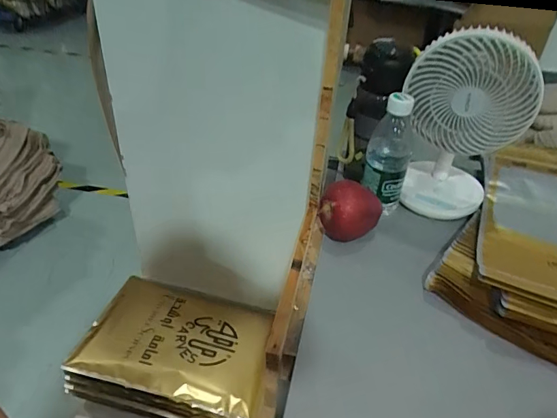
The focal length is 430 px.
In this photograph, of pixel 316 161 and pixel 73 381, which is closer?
pixel 316 161

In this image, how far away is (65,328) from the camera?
132.6 centimetres

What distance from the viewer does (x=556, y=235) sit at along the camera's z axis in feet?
2.03

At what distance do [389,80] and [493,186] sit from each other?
0.23 meters

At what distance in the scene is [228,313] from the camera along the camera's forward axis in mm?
846

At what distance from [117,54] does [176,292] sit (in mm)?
489

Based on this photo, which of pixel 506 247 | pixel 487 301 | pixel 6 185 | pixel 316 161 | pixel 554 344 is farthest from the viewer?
pixel 6 185

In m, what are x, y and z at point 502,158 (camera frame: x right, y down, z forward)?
(0.375, -0.084, 0.724)

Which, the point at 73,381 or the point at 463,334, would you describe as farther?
the point at 73,381

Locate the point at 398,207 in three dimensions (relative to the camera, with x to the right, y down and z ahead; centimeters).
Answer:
(17.7, -0.2, 64.2)

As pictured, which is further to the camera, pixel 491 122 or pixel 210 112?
pixel 210 112

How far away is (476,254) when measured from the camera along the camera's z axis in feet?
1.75

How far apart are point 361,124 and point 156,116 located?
300 millimetres

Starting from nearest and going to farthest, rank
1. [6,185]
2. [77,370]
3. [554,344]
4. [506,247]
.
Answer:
[554,344]
[506,247]
[77,370]
[6,185]

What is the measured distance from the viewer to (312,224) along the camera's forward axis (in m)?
0.63

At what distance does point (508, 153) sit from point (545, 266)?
270mm

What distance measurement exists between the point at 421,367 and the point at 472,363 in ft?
0.18

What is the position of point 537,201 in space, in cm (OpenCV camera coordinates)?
(38.8, -1.2, 65.0)

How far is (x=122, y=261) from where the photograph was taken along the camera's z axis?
1.44 meters

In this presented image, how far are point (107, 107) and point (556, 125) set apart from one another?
1140 mm

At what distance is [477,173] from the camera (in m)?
0.73

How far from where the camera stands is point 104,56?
2.073ft

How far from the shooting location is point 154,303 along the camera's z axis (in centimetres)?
83.5
